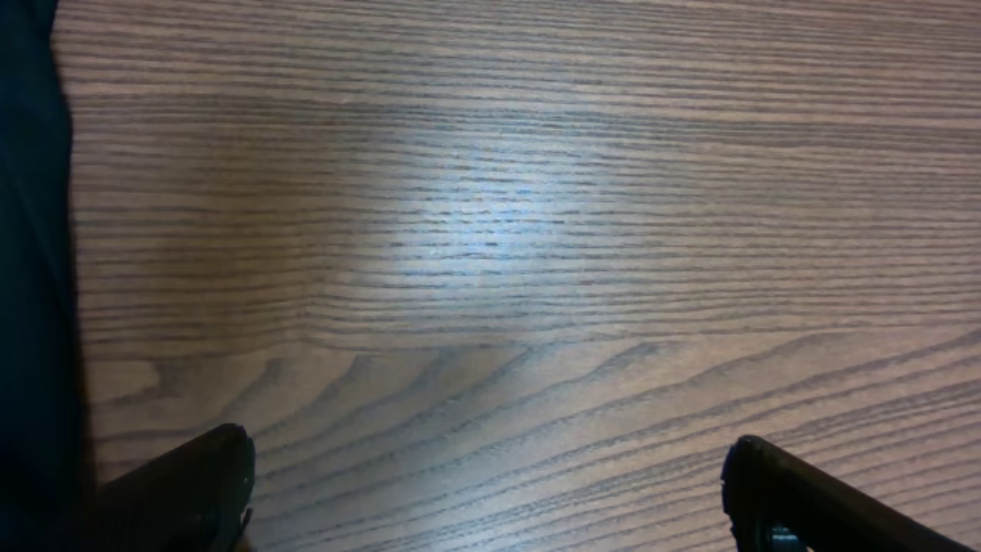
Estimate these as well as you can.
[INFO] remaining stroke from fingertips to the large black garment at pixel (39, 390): 4.9 centimetres.
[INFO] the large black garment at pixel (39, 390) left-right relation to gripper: Left.
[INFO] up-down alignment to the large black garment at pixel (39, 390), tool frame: Down by 2.5 centimetres.
